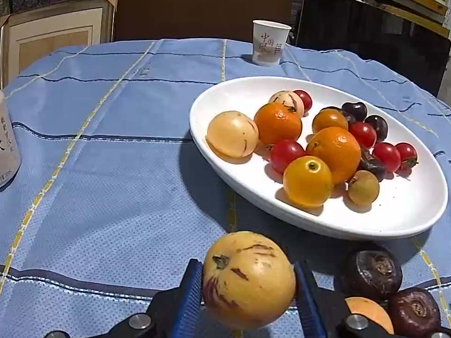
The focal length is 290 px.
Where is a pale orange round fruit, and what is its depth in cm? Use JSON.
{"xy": [333, 145], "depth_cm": 21.4}
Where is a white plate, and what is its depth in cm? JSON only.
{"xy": [408, 206], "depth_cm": 23.5}
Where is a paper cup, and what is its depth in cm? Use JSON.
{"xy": [270, 36], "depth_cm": 46.2}
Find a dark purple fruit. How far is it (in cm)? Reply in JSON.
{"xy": [371, 273], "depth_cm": 16.1}
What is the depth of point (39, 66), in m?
0.396
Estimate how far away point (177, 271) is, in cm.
16.9
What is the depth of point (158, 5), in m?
1.052
